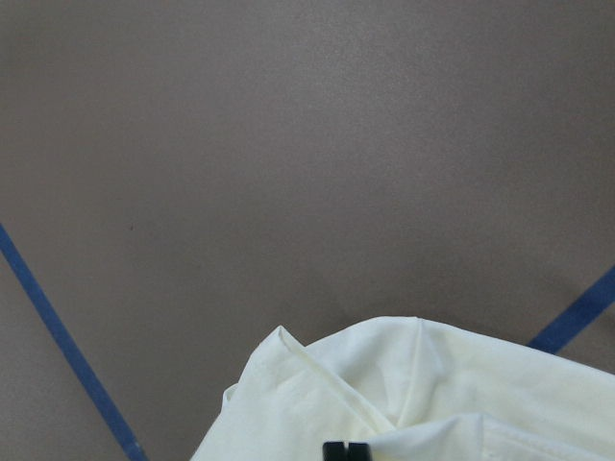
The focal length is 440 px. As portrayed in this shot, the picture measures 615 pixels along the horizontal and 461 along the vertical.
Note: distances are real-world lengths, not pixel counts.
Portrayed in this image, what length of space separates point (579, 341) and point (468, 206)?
0.233ft

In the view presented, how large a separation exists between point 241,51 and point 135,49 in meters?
0.075

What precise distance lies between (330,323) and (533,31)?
6.61 inches

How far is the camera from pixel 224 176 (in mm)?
244

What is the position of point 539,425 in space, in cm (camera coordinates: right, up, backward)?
(8.9, -7.6, -17.2)

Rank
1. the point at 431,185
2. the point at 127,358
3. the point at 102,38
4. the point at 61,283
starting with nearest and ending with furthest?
the point at 431,185 → the point at 127,358 → the point at 61,283 → the point at 102,38

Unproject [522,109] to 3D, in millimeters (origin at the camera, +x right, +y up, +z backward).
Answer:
(98, 55, -204)

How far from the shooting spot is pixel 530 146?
20.0 cm

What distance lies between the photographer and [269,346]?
207 millimetres

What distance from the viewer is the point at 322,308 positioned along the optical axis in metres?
0.215

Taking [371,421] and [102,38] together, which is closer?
[371,421]

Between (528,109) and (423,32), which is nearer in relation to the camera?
(528,109)

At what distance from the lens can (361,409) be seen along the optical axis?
18.8 centimetres

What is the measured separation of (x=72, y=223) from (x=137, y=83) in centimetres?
9.4

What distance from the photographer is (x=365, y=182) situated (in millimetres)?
220

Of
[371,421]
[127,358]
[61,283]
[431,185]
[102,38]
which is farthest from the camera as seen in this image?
[102,38]

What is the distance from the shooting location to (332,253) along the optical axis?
21.9 centimetres

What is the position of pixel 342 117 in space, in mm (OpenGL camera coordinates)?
(17, 57, -229)

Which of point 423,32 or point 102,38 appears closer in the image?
point 423,32

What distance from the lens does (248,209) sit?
9.30 inches

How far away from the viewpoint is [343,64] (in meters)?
0.234

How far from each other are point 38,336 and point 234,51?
8.03 inches

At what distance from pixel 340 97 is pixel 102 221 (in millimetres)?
156
